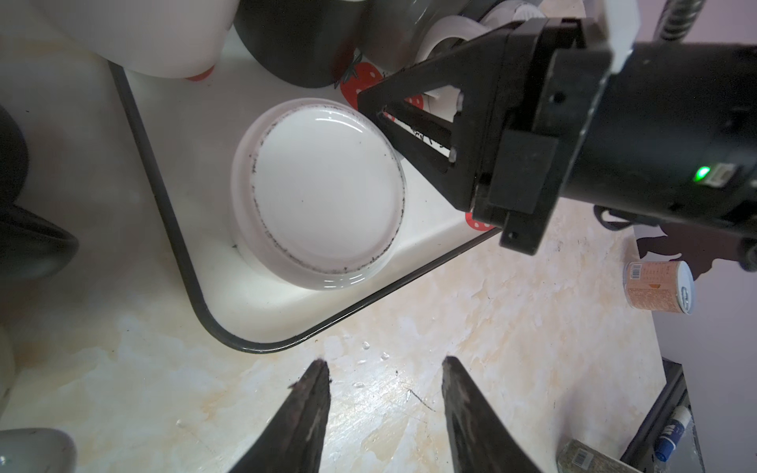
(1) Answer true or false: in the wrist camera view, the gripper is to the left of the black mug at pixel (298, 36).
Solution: false
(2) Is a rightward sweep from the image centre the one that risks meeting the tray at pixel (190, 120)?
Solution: no
